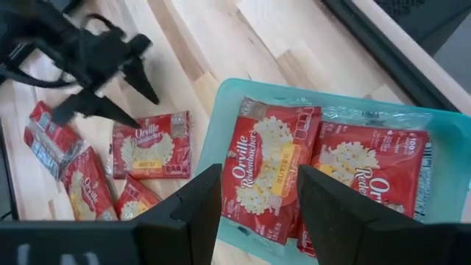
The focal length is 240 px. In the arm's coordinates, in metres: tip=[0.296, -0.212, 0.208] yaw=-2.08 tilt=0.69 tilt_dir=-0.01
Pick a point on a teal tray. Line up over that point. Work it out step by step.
Teal tray: pixel (447, 124)
Where the gripper would land: (307, 184)
Error right in the picture ≈ 0.133 m
Error up in the picture ≈ 0.053 m
Picture right, in the arm's axes = (cos(yaw), sin(yaw)) = (cos(-2.08), sin(-2.08)) = (-0.487, -0.873)
Picture up, in the arm's axes = (-sin(yaw), cos(yaw)) = (0.873, -0.487)
Move = error right × picture right + error up × picture up = 0.133 × (-0.487, -0.873) + 0.053 × (0.873, -0.487) = (-0.019, -0.142) m
New position = tip + move = (0.296, -0.212) + (-0.019, -0.142) = (0.277, -0.354) m
Length of the move = √((-0.019)² + (-0.142)²) = 0.143 m
Lined up to begin with (within 0.02 m)? 0.143 ≥ 0.02, so no
